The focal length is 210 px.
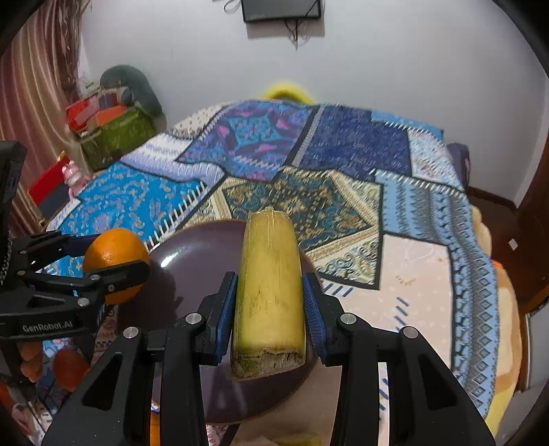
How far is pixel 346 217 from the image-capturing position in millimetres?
255

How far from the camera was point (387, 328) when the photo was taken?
148 millimetres

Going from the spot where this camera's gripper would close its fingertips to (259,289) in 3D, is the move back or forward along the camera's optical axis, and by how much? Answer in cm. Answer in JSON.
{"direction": "back", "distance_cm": 3.5}

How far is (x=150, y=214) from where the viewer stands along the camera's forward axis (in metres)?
0.270

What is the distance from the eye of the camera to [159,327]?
162mm

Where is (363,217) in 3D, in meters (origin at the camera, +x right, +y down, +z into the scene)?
(0.122, -0.013, 0.253)

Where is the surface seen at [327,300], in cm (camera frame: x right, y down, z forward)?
(2.6, 3.2, 8.7)

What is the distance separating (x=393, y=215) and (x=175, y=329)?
0.925ft

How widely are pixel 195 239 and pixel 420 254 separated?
252 millimetres

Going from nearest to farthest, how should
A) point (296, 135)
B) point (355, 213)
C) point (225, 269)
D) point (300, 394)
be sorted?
point (300, 394) → point (225, 269) → point (355, 213) → point (296, 135)

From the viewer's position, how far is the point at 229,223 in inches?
8.68

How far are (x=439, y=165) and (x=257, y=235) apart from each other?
36.5 cm

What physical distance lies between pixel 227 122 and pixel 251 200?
0.707 feet

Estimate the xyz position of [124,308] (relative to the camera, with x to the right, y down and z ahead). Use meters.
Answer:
(-0.145, 0.082, 0.166)

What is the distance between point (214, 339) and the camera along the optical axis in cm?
6.7

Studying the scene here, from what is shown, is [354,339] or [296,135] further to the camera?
[296,135]

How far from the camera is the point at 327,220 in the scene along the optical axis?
252mm

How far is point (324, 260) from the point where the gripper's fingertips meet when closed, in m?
0.099

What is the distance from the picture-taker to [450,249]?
187mm

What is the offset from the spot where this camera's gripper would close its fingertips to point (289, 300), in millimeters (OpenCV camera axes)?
(8, -4, -38)

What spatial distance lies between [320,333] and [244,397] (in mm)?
101

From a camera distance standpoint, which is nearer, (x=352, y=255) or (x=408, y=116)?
(x=352, y=255)

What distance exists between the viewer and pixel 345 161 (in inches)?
12.36

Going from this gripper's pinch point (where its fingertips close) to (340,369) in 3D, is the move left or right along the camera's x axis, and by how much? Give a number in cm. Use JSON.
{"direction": "right", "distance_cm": 5.5}

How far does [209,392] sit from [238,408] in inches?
1.10

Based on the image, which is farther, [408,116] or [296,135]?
[408,116]

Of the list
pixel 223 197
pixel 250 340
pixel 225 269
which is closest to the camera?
pixel 250 340
